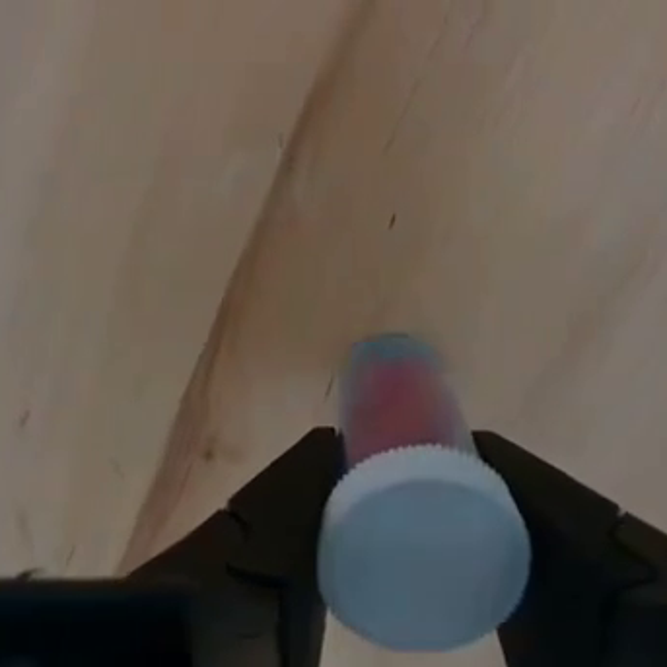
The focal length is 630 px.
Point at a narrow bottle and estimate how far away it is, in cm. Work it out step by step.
Location: (411, 494)
Opposite edges: (337, 482), (518, 510)
Span in pixels = sqrt((518 - 337)**2 + (510 - 482)**2) = 183 px
Actual span ~ 2.1 cm
Depth = focal length * actual span / span in pixels = 630 * 2.1 / 183 = 7.2 cm
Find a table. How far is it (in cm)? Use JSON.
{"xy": [20, 255], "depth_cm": 12.7}
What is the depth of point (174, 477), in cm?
14.5
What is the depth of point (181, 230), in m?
0.128
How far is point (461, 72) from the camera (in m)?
0.122
